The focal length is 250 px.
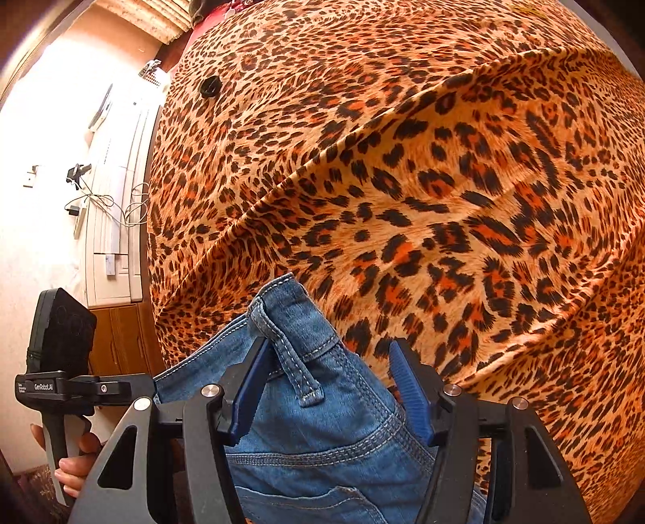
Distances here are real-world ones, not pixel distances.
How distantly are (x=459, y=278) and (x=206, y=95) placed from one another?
0.275 meters

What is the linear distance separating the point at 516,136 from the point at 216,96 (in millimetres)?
257

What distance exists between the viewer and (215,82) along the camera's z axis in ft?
0.579

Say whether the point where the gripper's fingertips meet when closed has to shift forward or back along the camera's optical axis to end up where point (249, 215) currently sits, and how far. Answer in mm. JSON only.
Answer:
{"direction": "forward", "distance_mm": 34}

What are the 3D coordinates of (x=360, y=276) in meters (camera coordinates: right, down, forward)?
(0.018, 0.000, 0.141)

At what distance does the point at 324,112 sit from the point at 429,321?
0.150 m

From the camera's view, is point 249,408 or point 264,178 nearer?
point 249,408

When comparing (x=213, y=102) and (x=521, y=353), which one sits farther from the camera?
(x=213, y=102)

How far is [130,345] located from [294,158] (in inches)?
52.48

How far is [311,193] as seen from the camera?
5.85 inches

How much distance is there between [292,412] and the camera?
0.119m

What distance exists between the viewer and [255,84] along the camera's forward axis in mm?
163

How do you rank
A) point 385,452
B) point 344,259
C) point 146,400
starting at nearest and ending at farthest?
point 146,400
point 385,452
point 344,259

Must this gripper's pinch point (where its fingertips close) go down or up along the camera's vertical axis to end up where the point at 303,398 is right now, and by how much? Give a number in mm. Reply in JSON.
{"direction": "down", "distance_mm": 26}

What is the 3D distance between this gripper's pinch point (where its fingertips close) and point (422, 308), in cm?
5.4

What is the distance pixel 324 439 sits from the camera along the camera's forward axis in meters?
0.112

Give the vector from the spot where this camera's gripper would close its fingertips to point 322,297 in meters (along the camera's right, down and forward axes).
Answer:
(-0.005, -0.023, 0.019)

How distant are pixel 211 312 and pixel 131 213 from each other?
1.395m

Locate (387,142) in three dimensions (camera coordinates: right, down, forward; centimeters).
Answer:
(3.6, -8.0, 13.2)

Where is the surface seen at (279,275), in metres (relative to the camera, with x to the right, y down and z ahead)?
(-0.031, 0.000, 0.158)

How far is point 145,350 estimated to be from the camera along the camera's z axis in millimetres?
1010

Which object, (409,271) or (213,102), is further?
(213,102)

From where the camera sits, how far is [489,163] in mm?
114

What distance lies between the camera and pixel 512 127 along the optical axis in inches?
4.14

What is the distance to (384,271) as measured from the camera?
0.136 meters

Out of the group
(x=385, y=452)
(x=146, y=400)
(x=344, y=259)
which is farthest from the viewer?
(x=344, y=259)
